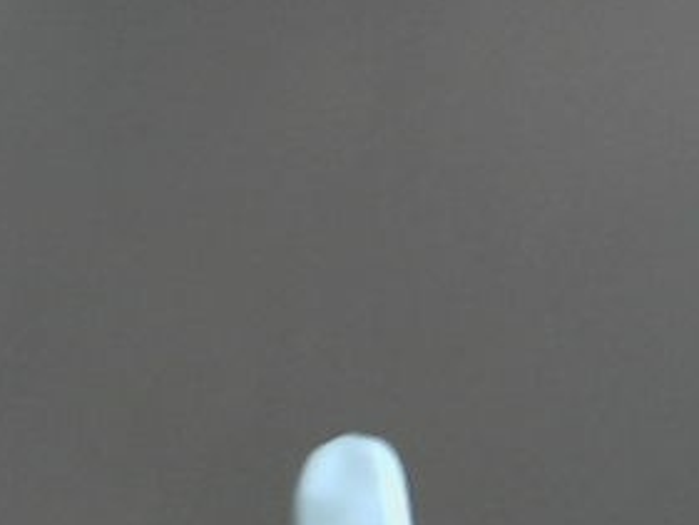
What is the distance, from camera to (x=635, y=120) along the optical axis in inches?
9.98

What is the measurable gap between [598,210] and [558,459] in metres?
0.055

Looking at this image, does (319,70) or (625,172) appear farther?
(319,70)

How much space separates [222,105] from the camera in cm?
27.5

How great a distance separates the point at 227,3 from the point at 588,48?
0.088 meters

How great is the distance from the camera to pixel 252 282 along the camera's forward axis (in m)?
0.261

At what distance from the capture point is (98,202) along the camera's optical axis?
0.900 ft

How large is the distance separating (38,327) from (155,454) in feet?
0.139

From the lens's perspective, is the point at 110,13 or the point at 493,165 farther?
the point at 110,13

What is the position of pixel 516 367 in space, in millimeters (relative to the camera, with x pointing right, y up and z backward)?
(36, -22, -244)

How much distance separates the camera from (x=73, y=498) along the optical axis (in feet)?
0.840

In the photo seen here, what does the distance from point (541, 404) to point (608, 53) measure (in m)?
0.082

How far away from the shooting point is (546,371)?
24.3 centimetres

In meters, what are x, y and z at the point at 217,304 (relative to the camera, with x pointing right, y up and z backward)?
(-0.030, -0.010, -0.261)

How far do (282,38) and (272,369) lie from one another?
0.081 metres

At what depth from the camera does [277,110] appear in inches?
10.69

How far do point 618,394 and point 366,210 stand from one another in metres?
0.069

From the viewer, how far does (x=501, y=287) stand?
24.9 cm

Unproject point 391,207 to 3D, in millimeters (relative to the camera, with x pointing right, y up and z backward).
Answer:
(10, 12, -259)

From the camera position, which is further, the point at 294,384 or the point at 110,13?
the point at 110,13

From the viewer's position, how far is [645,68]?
0.841 feet
